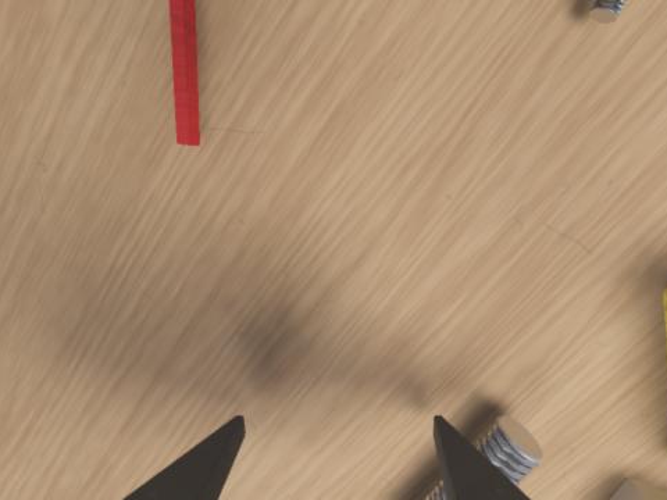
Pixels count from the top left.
Q: Let me know the depth of the surface at (260, 72). Give it in cm. Just the number.
A: 9.0
Q: From where this photo was taken, how far away is the surface at (68, 152) (cm)? Just the number.
A: 10.4
Q: which is nearer, the surface at (349, 496) or the surface at (452, 186)
A: surface at (452, 186)
Q: Please tell me the depth of the surface at (614, 410) as seen from the camera. Give it in cm. Just the number.
A: 10.4
